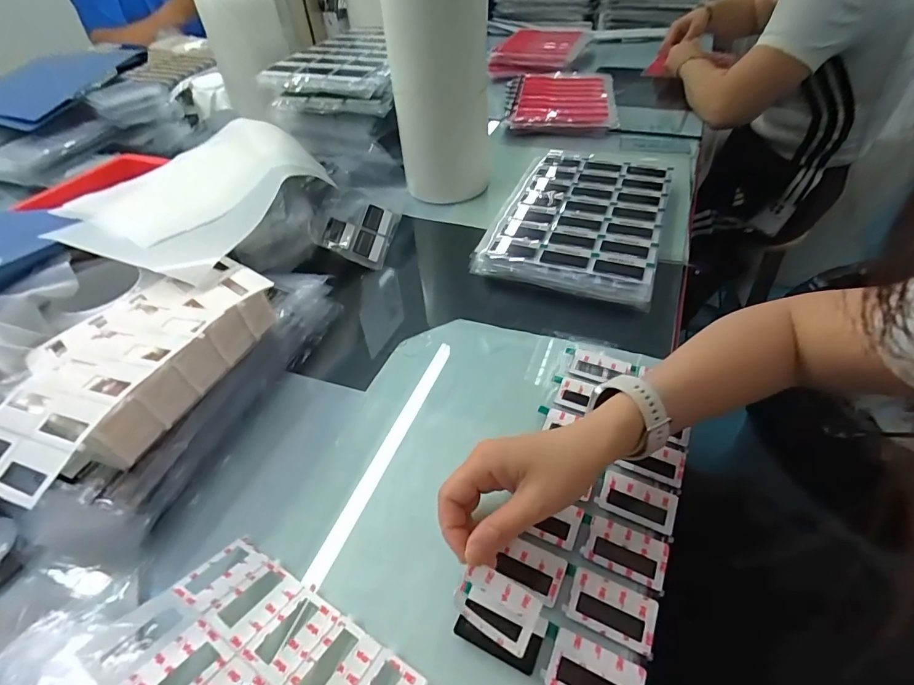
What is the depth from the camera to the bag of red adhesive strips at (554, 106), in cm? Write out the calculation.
Edges: (505, 103), (615, 102)
True size across the line of sight: about 22.5 cm
Size in pixels = sqrt((615 - 505)^2 + (103 - 102)^2) = 110 px
Focal length: about 460 px
Depth = focal length * true size / size in pixels = 460 * 22.5 / 110 = 94.1 cm
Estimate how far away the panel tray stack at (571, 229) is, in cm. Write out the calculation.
Edges: (472, 252), (652, 290)
True size across the line of sight: about 24.6 cm
Size in pixels = sqrt((652 - 472)^2 + (290 - 252)^2) = 184 px
Depth = focal length * true size / size in pixels = 460 * 24.6 / 184 = 61.5 cm
